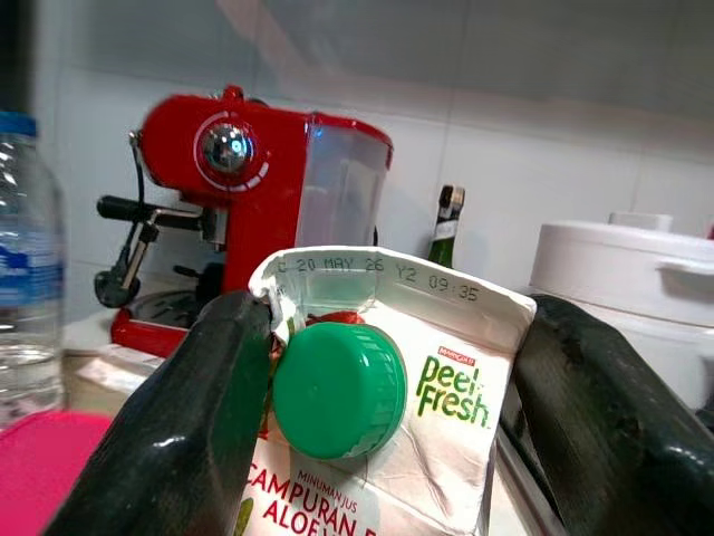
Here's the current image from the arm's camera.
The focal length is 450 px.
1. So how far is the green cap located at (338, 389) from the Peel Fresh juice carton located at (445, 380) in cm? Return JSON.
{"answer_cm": 2.4}
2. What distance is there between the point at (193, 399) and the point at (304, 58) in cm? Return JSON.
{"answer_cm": 65.6}
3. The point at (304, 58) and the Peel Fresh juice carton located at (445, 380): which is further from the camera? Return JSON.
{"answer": "point at (304, 58)"}
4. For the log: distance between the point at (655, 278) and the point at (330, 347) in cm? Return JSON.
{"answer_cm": 40.0}
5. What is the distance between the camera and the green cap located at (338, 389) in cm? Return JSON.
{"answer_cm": 8.2}
